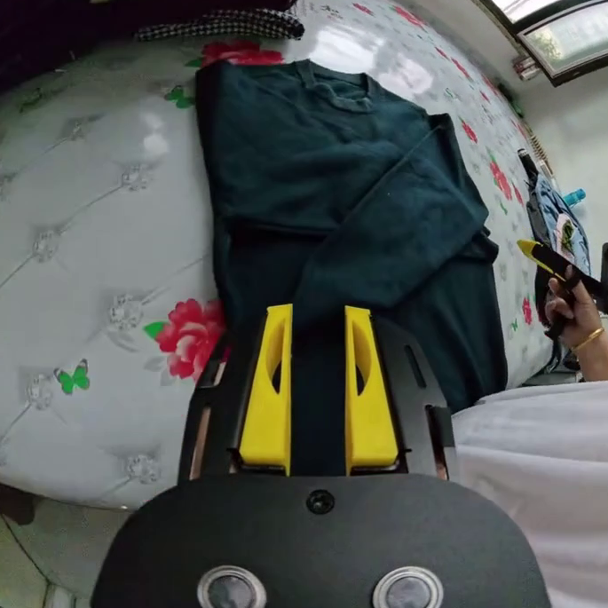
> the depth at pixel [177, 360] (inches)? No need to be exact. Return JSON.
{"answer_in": 8}
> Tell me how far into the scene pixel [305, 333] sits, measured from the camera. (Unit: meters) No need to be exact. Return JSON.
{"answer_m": 0.25}
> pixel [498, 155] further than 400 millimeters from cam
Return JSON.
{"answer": true}
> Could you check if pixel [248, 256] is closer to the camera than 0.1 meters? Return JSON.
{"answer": false}
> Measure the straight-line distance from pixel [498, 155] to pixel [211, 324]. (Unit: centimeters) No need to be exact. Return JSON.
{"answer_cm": 100}
